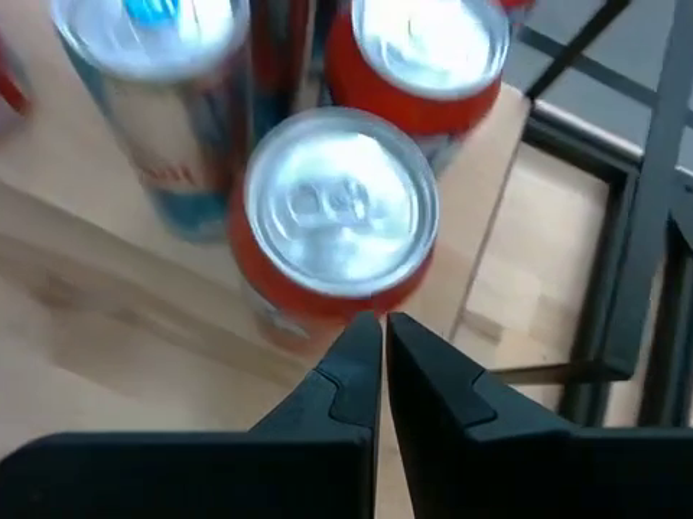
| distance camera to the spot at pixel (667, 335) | 30.8 cm |
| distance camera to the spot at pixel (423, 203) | 12.8 cm |
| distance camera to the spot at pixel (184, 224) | 21.9 cm |
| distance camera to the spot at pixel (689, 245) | 32.1 cm |
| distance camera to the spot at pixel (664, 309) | 31.8 cm |
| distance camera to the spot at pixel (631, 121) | 147.8 cm |
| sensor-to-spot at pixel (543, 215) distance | 33.5 cm |
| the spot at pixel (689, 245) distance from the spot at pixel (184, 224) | 33.0 cm |
